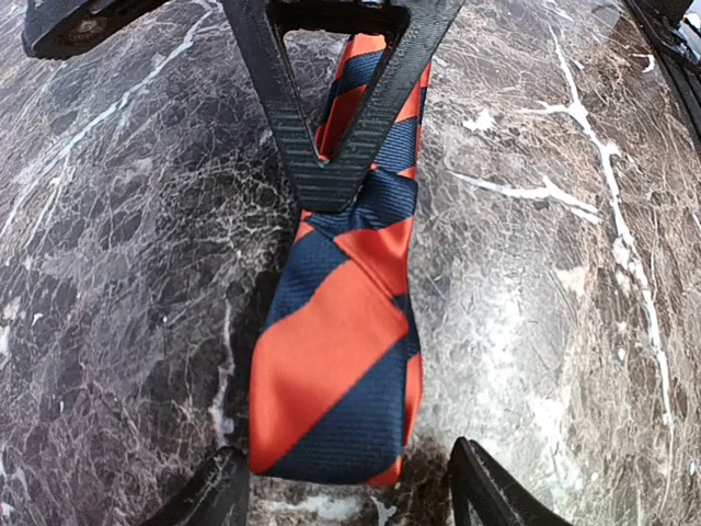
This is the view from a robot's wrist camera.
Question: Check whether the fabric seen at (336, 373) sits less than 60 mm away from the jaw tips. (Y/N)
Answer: Y

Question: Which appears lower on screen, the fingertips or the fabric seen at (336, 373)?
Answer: the fingertips

